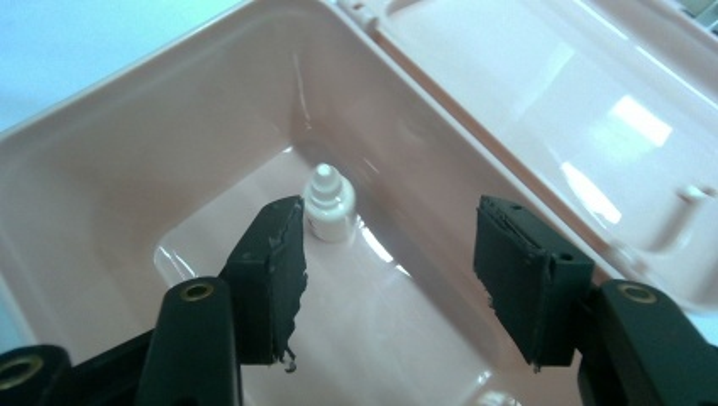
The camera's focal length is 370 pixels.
checking depth order, point 178,198 or point 596,232 nearer the camera?
Answer: point 596,232
What is the depth value of point 29,242? (in m) No need to be exact.
Answer: 0.14
What is the distance between the camera and point 175,190? (in m) No need to be exact.
Answer: 0.22
Roughly how far is point 175,190 from point 376,207 in the actual scene? (in m) No need to be exact.
Answer: 0.13
depth of point 376,207
(in m) No need to be exact.
Answer: 0.26
